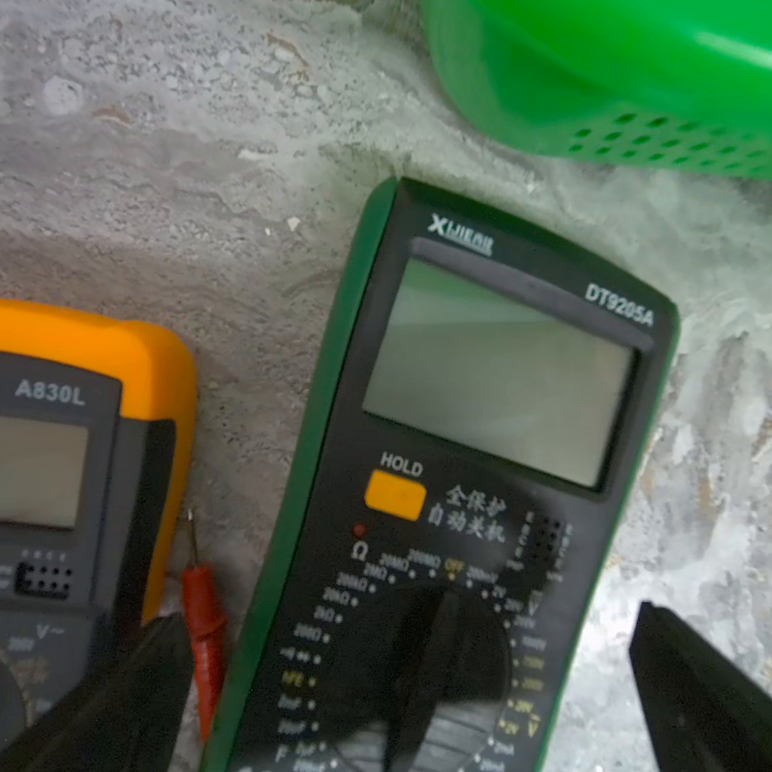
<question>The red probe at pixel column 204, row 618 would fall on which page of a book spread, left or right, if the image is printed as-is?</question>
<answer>Left</answer>
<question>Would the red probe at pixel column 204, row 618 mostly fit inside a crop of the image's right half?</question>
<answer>No</answer>
